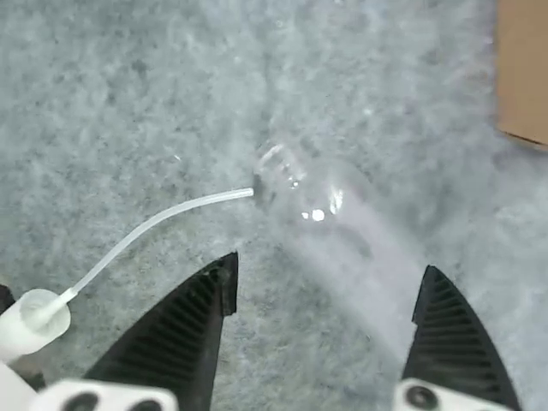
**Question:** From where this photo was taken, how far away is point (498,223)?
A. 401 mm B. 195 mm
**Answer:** B

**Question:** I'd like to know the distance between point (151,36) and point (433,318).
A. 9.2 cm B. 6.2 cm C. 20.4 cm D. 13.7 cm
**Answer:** D

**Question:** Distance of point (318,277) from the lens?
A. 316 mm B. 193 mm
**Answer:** B

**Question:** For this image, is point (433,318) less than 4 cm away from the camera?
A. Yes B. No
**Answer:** B

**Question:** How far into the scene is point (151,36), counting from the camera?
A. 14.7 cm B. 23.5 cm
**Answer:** A

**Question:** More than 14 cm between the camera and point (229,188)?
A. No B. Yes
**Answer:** B

